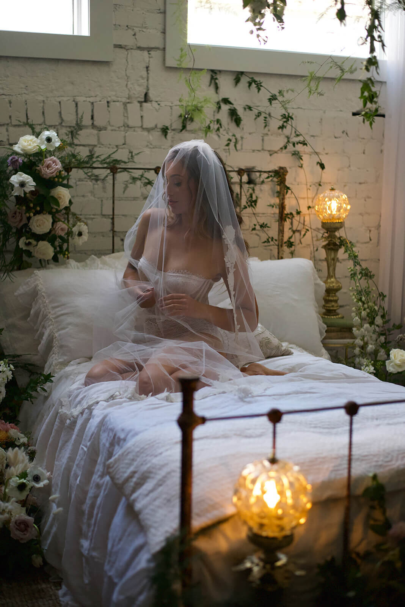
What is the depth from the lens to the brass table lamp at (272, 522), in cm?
111.0
